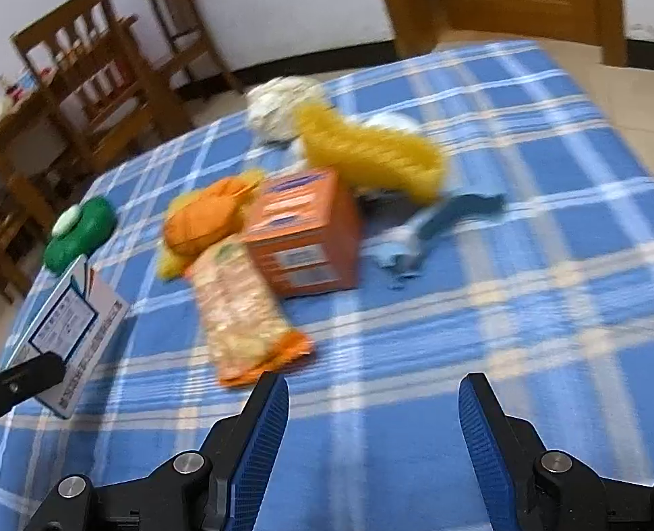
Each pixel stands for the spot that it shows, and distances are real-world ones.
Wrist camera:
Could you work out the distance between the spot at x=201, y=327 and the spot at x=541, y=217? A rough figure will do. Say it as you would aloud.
one hundred ninety-four millimetres
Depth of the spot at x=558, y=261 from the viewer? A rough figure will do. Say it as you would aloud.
one hundred sixty-seven millimetres
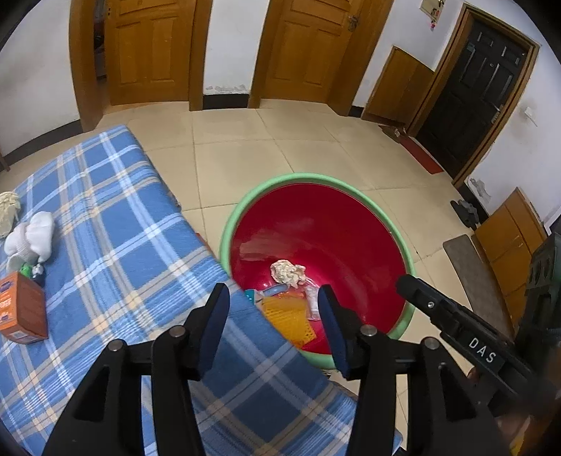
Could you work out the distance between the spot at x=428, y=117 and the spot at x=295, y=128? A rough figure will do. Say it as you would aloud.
one thousand eight hundred twenty-seven millimetres
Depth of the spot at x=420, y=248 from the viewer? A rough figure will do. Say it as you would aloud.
one thousand forty-eight millimetres
